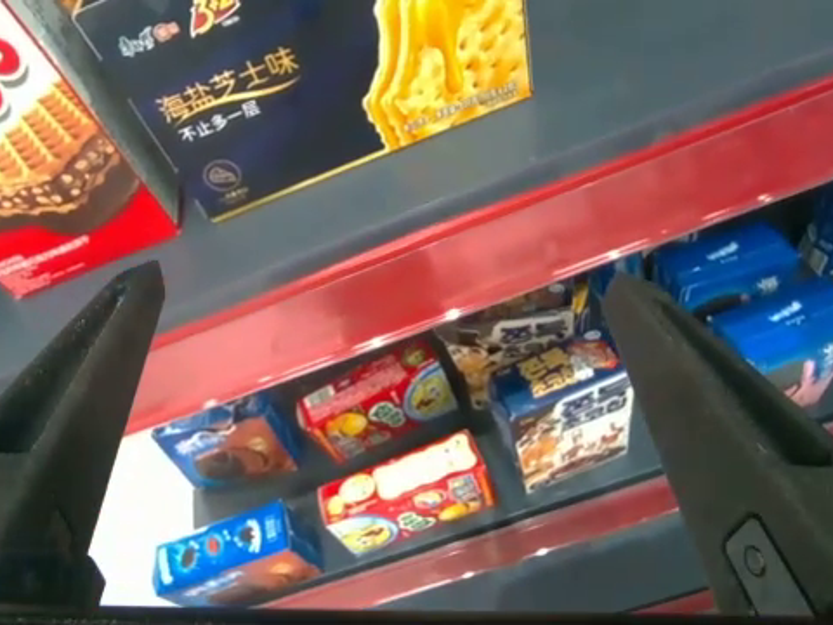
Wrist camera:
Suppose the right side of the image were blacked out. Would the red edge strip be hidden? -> Yes.
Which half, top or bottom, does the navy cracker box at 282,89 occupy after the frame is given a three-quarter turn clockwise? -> Bottom.
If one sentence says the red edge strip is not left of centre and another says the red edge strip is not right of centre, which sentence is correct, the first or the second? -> The first.
